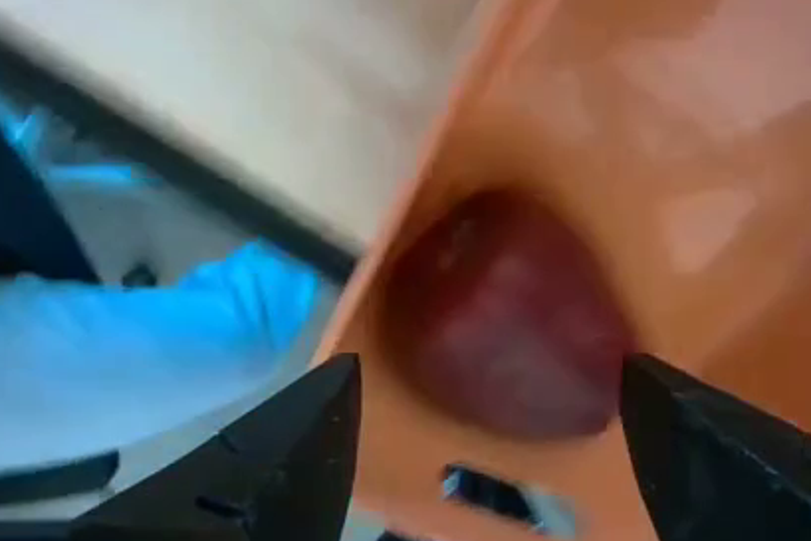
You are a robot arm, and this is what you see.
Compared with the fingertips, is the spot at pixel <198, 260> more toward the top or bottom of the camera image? The spot at pixel <198, 260> is nearer the top of the camera image than the fingertips.
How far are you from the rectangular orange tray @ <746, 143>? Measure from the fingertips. The rectangular orange tray @ <746, 143> lies roughly 12 centimetres from the fingertips.
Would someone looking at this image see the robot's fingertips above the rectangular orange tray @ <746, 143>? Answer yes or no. No.
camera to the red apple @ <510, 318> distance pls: The camera is separated from the red apple @ <510, 318> by 17 centimetres.
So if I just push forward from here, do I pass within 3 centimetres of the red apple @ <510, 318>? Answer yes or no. yes
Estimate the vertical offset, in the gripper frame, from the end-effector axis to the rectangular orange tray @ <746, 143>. The up/down move of the end effector in its own frame that lines it up with the rectangular orange tray @ <746, 143> is 3 centimetres up.
